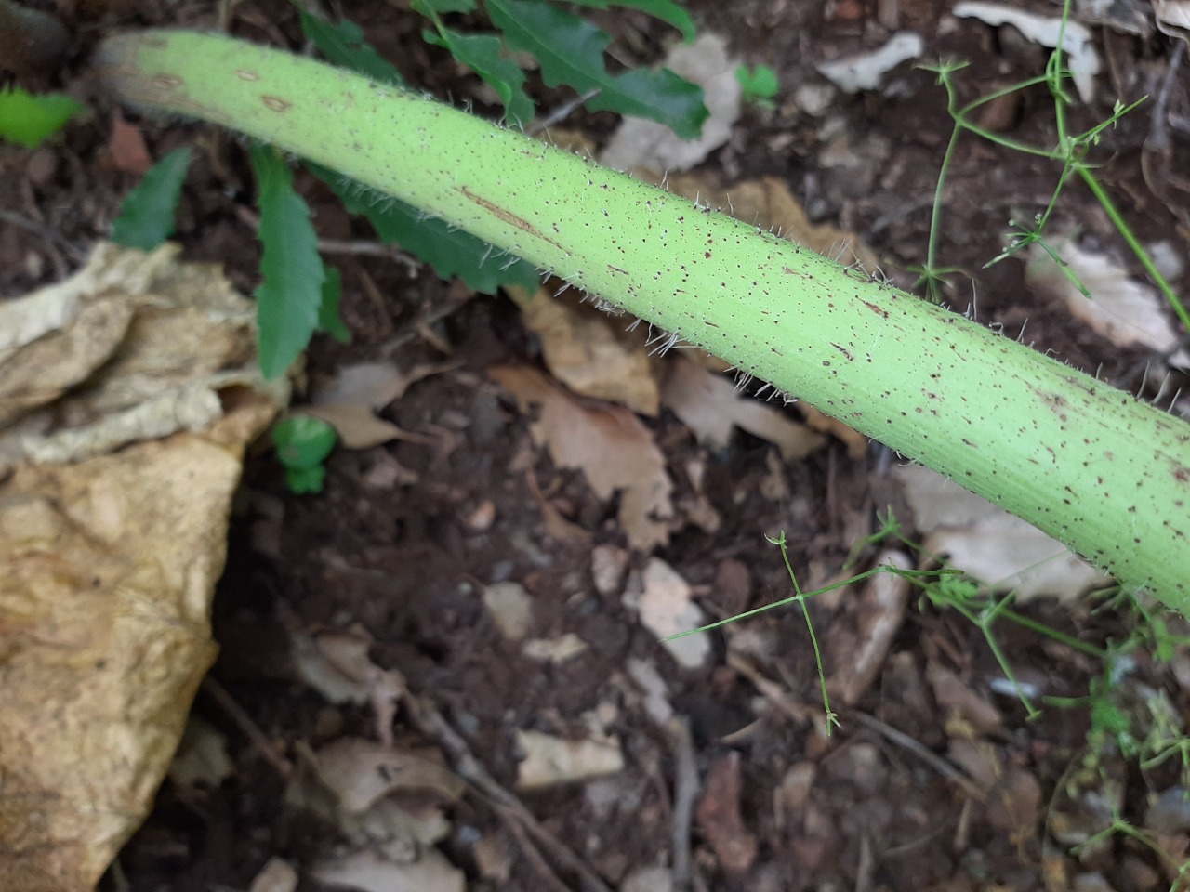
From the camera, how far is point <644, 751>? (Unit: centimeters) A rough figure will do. 28
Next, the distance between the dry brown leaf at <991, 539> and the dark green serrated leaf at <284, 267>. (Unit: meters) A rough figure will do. 0.19
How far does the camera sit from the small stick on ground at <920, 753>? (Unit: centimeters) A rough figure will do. 27
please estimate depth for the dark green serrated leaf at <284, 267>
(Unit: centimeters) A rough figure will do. 26
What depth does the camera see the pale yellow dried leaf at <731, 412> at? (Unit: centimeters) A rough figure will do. 30
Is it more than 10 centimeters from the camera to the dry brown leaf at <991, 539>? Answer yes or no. yes
